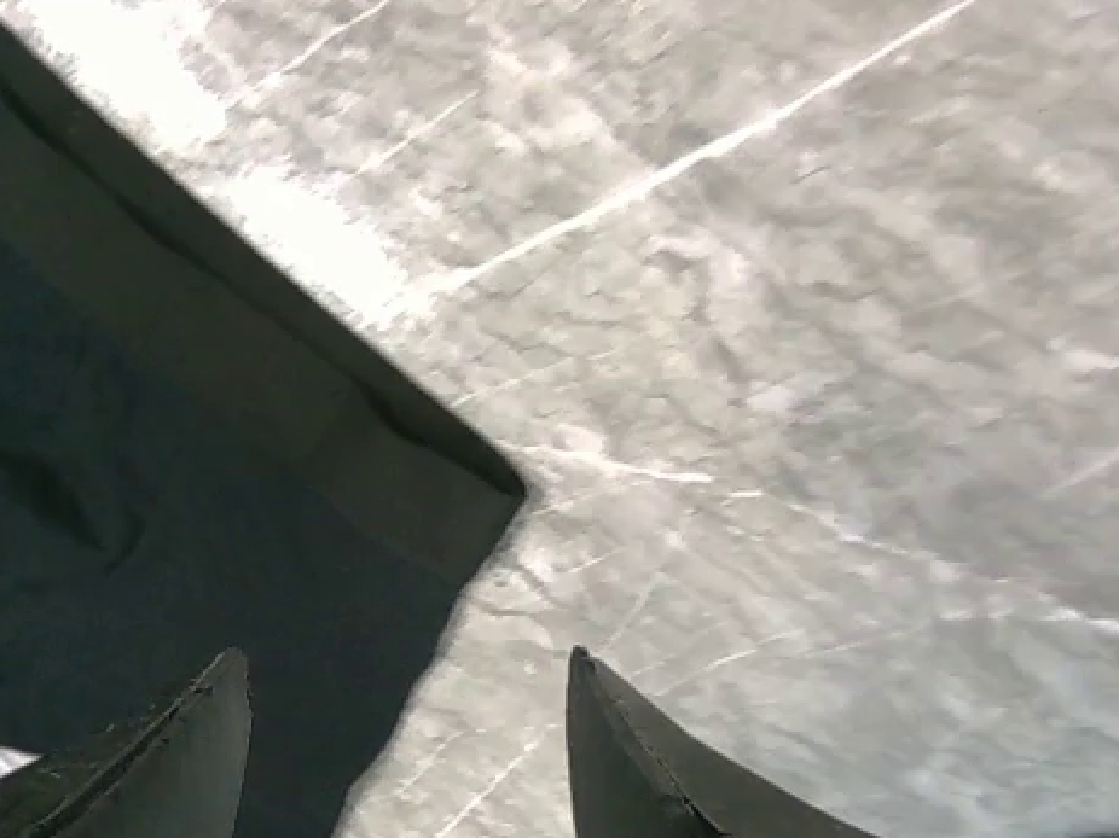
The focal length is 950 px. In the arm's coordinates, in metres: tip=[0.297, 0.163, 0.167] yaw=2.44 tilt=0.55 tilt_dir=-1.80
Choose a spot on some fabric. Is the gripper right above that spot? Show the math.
Fabric: pixel (1, 467)
Going straight down, the gripper lands at: (565, 430)
Error right in the image ≈ -0.199 m
Error up in the image ≈ -0.024 m
Image right, in the arm's axes = (cos(yaw), sin(yaw)) = (cos(2.44), sin(2.44)) = (-0.764, 0.645)
Image up, in the arm's axes = (-sin(yaw), cos(yaw)) = (-0.645, -0.764)
Move = error right × image right + error up × image up = -0.199 × (-0.764, 0.645) + (-0.024) × (-0.645, -0.764) = (0.168, -0.110) m
Target = tip + move = (0.297, 0.163) + (0.168, -0.110) = (0.465, 0.053) m
Distance to move = √(0.168² + (-0.110)²) = 0.201 m
Lined up (within 0.02 m)? 0.201 ≥ 0.02, so no
